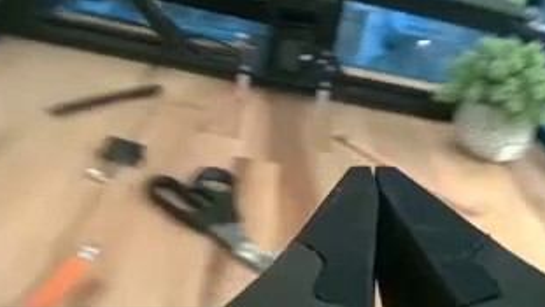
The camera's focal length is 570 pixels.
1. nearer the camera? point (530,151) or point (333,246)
point (333,246)
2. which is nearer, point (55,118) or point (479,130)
point (55,118)
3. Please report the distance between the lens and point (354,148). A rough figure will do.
626 millimetres
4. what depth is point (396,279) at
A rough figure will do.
85 millimetres
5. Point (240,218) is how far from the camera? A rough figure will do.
456 millimetres
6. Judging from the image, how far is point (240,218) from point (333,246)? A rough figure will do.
386 millimetres
